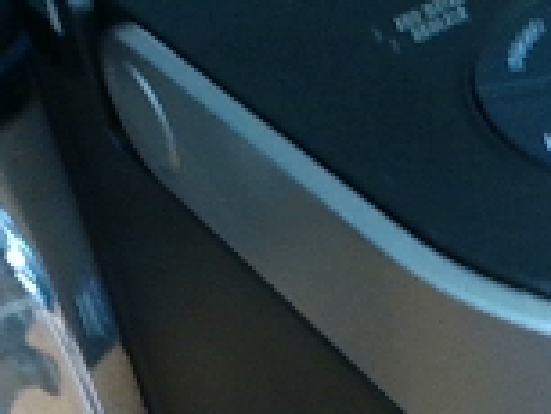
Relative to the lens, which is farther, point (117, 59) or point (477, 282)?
point (117, 59)

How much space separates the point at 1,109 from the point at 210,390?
3.15 inches

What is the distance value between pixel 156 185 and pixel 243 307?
0.103ft

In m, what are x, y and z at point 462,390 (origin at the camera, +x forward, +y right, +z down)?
(0.149, 0.026, 0.025)

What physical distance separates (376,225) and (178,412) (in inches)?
6.44

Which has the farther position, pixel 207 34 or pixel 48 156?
pixel 48 156

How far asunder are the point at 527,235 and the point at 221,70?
0.067 metres

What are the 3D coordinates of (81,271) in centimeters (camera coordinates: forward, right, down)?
(27.8, -4.9, 1.6)

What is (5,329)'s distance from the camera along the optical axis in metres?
0.218

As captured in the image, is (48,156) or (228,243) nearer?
(228,243)

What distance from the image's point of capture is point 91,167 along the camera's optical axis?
25.4 centimetres

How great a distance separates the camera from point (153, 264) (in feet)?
0.825

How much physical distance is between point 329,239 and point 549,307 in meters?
0.038

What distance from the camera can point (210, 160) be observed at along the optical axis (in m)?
0.191

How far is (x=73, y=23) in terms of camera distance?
0.733 feet

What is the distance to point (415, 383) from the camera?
0.159 m

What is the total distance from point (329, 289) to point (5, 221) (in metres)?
0.081

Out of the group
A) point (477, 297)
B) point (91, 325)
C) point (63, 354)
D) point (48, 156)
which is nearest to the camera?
point (477, 297)

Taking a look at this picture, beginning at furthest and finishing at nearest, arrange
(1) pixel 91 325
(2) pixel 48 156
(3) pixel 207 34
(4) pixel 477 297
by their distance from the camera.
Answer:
(1) pixel 91 325 > (2) pixel 48 156 > (3) pixel 207 34 > (4) pixel 477 297

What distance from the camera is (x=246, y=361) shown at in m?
0.227

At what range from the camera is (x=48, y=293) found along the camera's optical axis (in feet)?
0.727

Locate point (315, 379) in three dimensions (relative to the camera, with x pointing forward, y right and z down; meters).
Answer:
(0.197, 0.007, 0.031)

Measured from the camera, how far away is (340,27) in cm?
19.5
